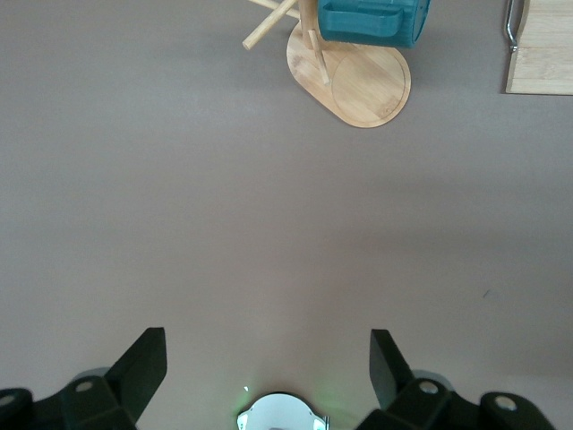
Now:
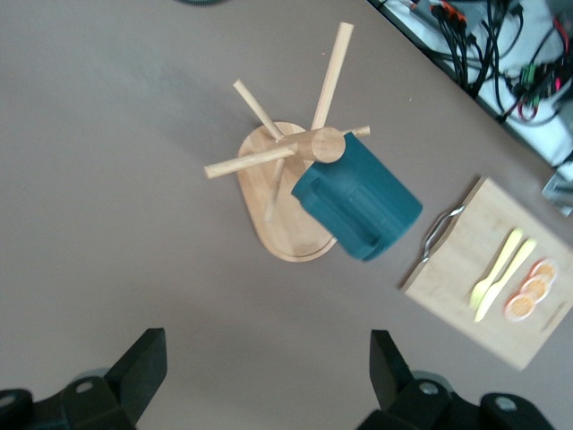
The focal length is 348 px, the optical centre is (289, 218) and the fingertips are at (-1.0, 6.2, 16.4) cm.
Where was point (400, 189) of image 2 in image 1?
out of view
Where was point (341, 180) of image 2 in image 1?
out of view
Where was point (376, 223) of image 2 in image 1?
[392, 1]
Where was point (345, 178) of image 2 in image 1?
out of view
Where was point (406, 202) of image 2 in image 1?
out of view
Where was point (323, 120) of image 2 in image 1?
out of view
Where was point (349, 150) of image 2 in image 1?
out of view
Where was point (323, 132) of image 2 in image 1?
out of view
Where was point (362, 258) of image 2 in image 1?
[391, 36]
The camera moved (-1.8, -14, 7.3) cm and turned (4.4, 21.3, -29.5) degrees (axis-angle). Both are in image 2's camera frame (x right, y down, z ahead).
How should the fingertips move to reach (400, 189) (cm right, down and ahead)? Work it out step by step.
Match in image 1: out of view, so can't triangulate
Estimated depth ≈ 30.4 cm
Right of the camera = (x − centre x) × depth / focal length = (400 − 289) × 30.4 / 348 = 9.7 cm
Down from the camera = (y − centre y) × depth / focal length = (189 − 218) × 30.4 / 348 = -2.5 cm
Offset = (right, down, depth) − fingertips = (9.7, -2.5, 30.4) − (-1.0, 6.2, 16.4) = (10.7, -8.7, 14.0) cm
Between the fingers? no
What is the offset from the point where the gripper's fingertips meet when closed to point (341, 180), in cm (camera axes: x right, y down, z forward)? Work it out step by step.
Match in image 1: out of view, so can't triangulate
Estimated depth ≈ 29.4 cm
Right of the camera = (x − centre x) × depth / focal length = (341 − 289) × 29.4 / 348 = 4.4 cm
Down from the camera = (y − centre y) × depth / focal length = (180 − 218) × 29.4 / 348 = -3.2 cm
Offset = (right, down, depth) − fingertips = (4.4, -3.2, 29.4) − (-1.0, 6.2, 16.4) = (5.4, -9.4, 13.0) cm
Between the fingers? no
